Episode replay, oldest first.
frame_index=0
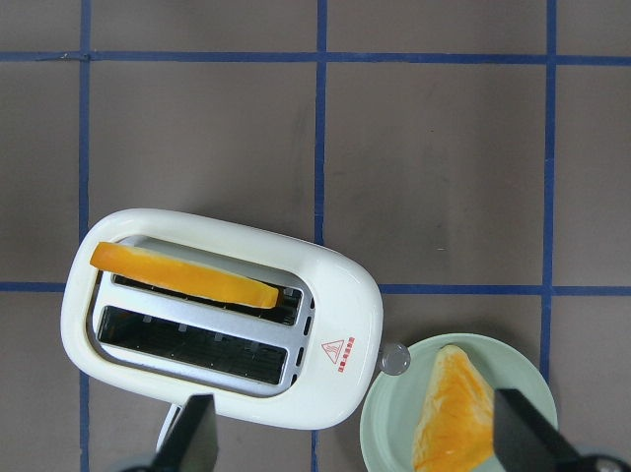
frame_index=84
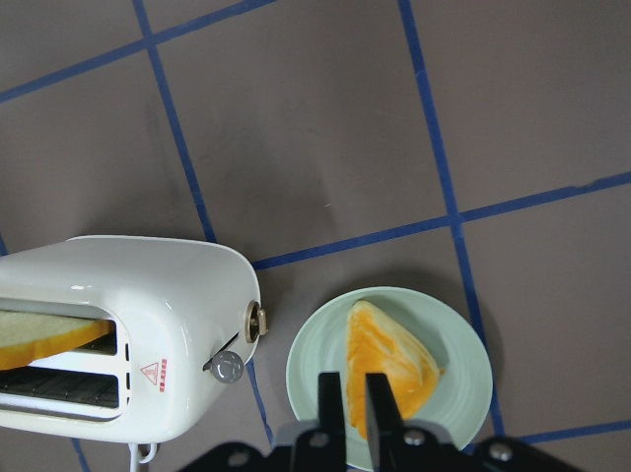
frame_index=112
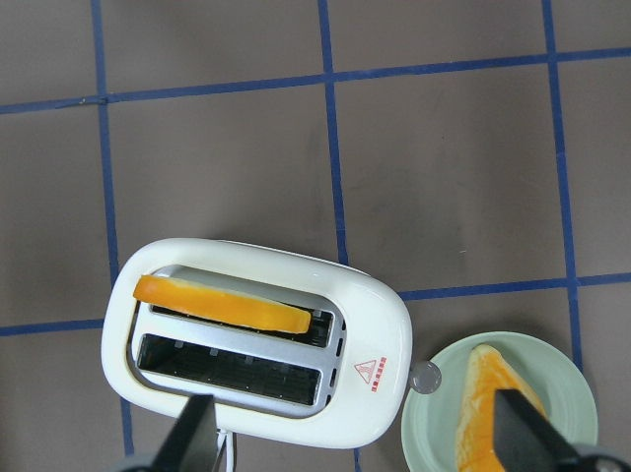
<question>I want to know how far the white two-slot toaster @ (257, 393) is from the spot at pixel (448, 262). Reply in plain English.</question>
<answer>Close to 0.255m.</answer>
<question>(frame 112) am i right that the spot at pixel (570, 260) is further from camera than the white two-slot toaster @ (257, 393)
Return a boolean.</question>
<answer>True</answer>
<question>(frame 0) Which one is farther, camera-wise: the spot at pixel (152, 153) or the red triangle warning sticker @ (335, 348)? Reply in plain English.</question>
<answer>The spot at pixel (152, 153) sits farther back.</answer>
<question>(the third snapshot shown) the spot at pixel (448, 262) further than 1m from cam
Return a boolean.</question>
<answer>False</answer>
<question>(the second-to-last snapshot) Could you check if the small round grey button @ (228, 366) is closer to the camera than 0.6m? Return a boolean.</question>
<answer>True</answer>
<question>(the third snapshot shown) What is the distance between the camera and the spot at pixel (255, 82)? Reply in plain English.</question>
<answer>0.489m.</answer>
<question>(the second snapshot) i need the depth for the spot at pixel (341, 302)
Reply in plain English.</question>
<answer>About 0.449m from the camera.</answer>
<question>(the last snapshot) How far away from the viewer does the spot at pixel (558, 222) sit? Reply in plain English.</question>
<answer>Depth: 0.485m.</answer>
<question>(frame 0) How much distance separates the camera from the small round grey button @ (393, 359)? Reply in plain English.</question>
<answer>0.335m or so.</answer>
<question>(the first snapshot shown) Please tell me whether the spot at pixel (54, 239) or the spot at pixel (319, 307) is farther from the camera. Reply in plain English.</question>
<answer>Looks like the spot at pixel (54, 239).</answer>
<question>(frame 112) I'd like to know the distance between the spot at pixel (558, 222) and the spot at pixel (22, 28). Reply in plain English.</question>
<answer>Approximately 0.613m.</answer>
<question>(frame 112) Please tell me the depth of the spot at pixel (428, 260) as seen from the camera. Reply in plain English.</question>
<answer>Depth: 0.487m.</answer>
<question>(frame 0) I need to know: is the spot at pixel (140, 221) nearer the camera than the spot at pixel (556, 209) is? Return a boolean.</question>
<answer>True</answer>
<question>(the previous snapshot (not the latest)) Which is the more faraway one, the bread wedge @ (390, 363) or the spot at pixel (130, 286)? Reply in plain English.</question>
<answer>the bread wedge @ (390, 363)</answer>
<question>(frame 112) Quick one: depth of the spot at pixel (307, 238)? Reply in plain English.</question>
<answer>Somewhere near 0.489m.</answer>
